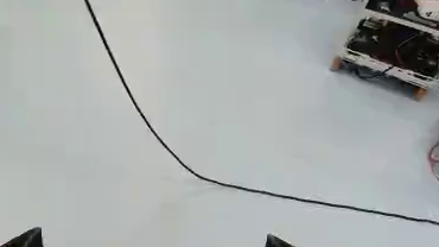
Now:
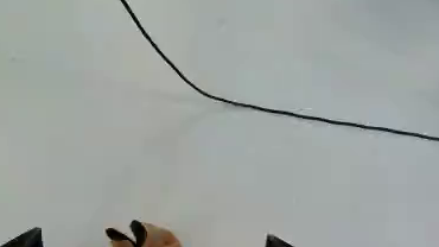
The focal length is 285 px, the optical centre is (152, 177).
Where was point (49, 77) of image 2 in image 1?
[76, 162]
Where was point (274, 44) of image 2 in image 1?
[253, 141]
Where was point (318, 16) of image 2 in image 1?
[286, 121]
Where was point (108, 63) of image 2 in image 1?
[123, 152]
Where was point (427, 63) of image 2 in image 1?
[377, 156]
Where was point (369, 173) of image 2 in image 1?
[339, 242]
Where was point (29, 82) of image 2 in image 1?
[60, 165]
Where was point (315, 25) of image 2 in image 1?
[283, 128]
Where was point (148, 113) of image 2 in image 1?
[154, 190]
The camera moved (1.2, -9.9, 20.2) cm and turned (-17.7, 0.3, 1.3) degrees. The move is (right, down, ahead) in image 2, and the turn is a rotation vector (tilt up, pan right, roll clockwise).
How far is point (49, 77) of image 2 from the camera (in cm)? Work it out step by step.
Same point in image 1: (76, 162)
Lens distortion: small
With the camera's turn undone = (76, 162) rotated by (17.7, -0.3, -1.3) degrees = (68, 71)
Disparity in x = 68 - 49 = 19 px
Pixels from centre = 68 - 152 = -84 px
Depth = (focal length * move right - pixels from centre * move ahead) / disparity = (285 * 1.2 - (-84) * 20.2) / 19 = (342 - (-1696.8)) / 19 = 2038.8 / 19 = 107.3 cm
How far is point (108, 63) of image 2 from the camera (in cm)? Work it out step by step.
Same point in image 1: (123, 152)
Lens distortion: small
With the camera's turn undone = (123, 152) rotated by (17.7, -0.3, -1.3) degrees = (117, 58)
Disparity in x = 117 - 108 = 9 px, too small to triangulate
Depth ≈ 109.6 cm
